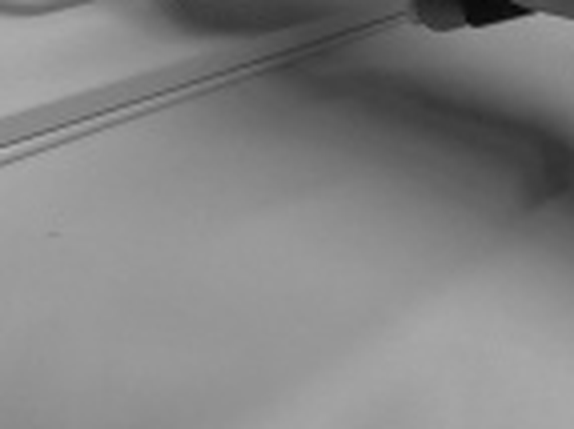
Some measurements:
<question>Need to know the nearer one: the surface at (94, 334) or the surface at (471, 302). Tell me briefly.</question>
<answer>The surface at (94, 334), it seems.</answer>
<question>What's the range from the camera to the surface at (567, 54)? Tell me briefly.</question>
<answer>12.6 inches from the camera.</answer>
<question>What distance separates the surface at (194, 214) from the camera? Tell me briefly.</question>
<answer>That's 8.3 inches.</answer>
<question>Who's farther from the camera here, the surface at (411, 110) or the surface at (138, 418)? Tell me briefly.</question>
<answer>That would be the surface at (411, 110).</answer>
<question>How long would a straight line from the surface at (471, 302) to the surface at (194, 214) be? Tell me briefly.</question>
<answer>Looks like 2.8 inches.</answer>
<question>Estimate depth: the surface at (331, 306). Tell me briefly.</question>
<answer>8.0 inches or so.</answer>
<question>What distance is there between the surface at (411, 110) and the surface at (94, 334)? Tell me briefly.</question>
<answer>About 5.2 inches.</answer>
